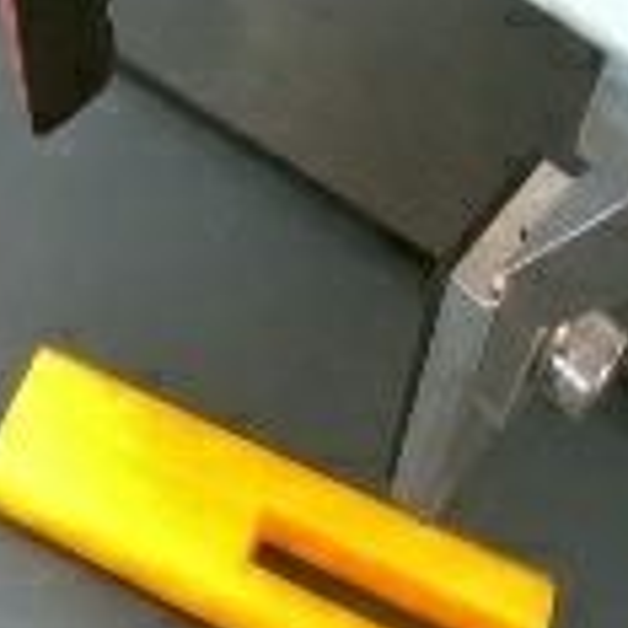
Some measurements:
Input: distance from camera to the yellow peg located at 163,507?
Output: Approximately 21.8 centimetres.
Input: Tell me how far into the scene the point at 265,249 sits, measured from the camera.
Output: Approximately 28.9 centimetres.
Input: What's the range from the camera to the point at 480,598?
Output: Approximately 21.6 centimetres.
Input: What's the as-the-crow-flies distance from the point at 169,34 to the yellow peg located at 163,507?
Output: Approximately 15.1 centimetres.
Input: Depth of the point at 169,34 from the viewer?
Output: Approximately 31.3 centimetres.
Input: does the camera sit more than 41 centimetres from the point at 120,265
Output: Nope.
